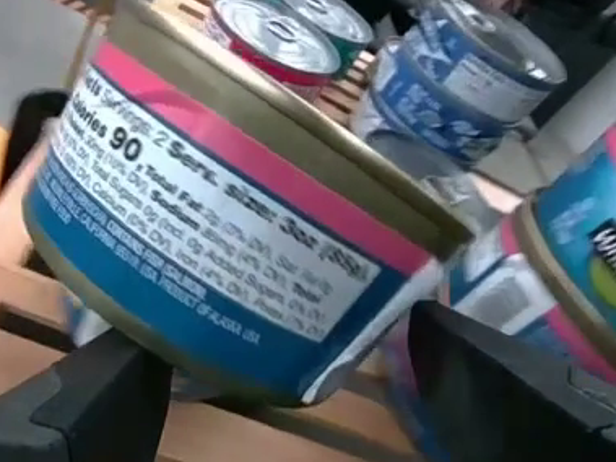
Question: Compute the norm of the vector from point <273, 179> to point <564, 270>.
[a] 20 cm
[b] 11 cm
Answer: b

Question: Depth to point <350, 357>, please.
[a] 10 cm
[b] 20 cm
[c] 5 cm
Answer: a

Question: Work out how far point <559, 295> is from point <350, 357>.
[a] 9 cm
[b] 4 cm
[c] 18 cm
Answer: a

Question: How far into the scene is point <564, 270>, counting from the camera?
[a] 33 cm
[b] 68 cm
[c] 16 cm
Answer: c

Question: Which is the closer of the two, point <467, 457> or point <559, 295>?
[a] point <467, 457>
[b] point <559, 295>
Answer: a

Question: What's the as-the-crow-flies distance from point <39, 334> to point <467, 457>?
[a] 3 cm
[b] 6 cm
[c] 13 cm
Answer: c

Question: From the camera, how far is point <273, 179>?
[a] 14 cm
[b] 25 cm
[c] 5 cm
[d] 8 cm
Answer: d

Question: Give me the range from the camera to point <597, 340>.
[a] 31 cm
[b] 15 cm
[c] 127 cm
[d] 63 cm
Answer: b

